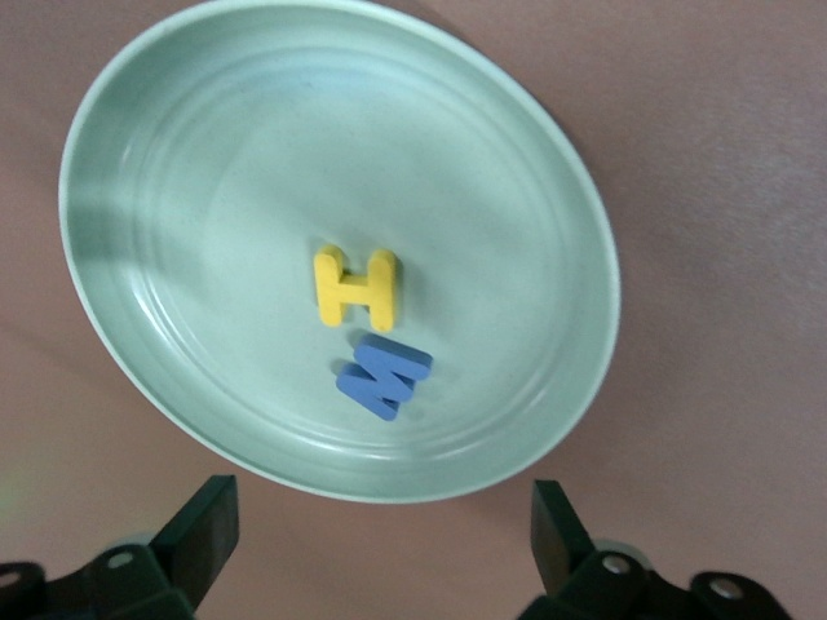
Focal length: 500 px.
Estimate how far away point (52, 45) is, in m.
0.169
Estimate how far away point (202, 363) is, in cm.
22.6
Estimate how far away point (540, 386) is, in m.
0.196
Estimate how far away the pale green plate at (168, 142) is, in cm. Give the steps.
Real size ≈ 18.8 cm
Edge pixels: (65, 251), (614, 251)
Apparent size = 614 − 65 = 549 px
Distance = focal length × real size / apparent size = 500 × 18.8 / 549 = 17.1 cm
